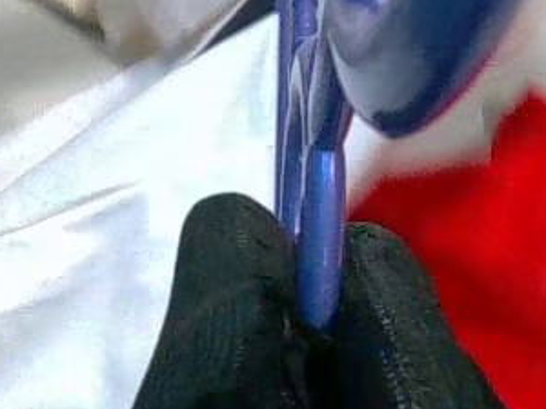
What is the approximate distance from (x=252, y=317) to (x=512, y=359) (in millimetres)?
270

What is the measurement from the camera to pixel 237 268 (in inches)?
2.91

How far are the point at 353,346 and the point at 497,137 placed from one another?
1.353ft

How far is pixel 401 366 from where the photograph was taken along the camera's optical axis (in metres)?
0.07

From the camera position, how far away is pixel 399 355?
0.217 ft

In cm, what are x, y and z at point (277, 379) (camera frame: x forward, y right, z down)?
(6.2, 0.0, 1.5)

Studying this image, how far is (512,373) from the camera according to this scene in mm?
310

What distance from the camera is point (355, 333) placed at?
7.1 centimetres

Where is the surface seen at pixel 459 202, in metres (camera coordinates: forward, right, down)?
(0.340, 0.085, -0.001)

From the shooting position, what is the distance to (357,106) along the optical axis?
6.1 cm

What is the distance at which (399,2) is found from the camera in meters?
0.06

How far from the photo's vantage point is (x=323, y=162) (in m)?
0.08

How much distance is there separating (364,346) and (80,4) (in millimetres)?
423

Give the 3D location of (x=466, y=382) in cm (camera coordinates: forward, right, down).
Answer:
(6.7, 1.7, 1.6)

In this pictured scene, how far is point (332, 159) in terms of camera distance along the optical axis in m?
0.08
